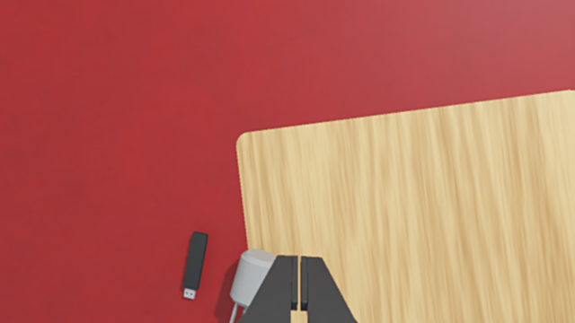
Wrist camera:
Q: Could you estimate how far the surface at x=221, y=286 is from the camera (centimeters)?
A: About 29.5 centimeters from the camera.
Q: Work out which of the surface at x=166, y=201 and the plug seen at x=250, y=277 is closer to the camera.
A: I'd say the plug seen at x=250, y=277.
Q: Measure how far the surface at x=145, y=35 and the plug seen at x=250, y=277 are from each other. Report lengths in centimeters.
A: They're about 19.7 centimeters apart.
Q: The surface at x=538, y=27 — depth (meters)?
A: It's 0.263 meters away.
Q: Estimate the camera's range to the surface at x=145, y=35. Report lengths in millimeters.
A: About 302 millimeters from the camera.
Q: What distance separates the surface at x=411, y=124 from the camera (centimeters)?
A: Around 27.5 centimeters.
